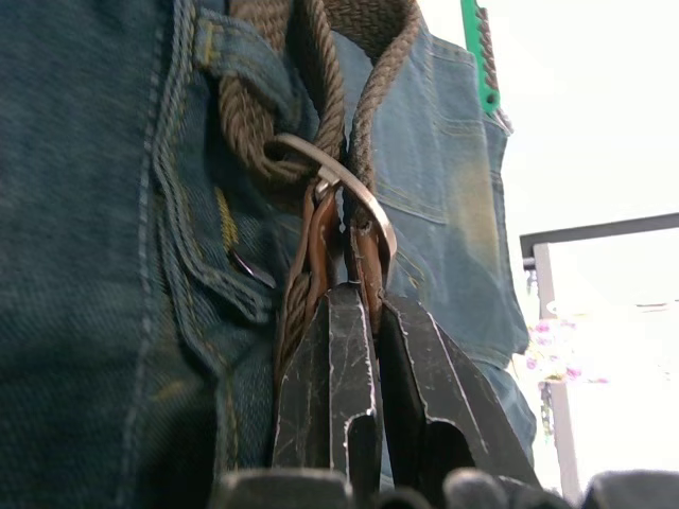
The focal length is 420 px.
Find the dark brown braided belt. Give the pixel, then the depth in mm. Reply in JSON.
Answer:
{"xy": [319, 64], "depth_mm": 110}

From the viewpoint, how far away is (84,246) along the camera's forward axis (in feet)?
0.277

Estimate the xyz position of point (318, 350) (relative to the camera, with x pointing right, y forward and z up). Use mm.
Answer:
(-4, 70, -16)

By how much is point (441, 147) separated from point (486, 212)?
6.3 cm

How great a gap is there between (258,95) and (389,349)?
72 millimetres

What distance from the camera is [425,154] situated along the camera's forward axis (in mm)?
274

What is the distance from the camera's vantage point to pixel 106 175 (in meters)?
0.090

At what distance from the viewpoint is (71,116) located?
87 mm

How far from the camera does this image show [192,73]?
0.102 metres

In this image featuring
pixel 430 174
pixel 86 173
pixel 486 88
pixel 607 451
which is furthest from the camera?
pixel 607 451

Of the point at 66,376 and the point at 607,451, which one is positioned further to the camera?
the point at 607,451

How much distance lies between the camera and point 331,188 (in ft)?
0.322

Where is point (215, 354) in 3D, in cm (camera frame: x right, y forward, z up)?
(-3.0, 9.8, -2.3)

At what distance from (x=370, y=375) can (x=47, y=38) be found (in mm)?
95

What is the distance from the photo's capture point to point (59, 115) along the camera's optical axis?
0.086 m

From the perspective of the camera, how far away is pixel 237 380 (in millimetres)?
98

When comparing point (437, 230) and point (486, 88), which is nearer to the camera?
point (437, 230)

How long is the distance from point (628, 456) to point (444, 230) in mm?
632
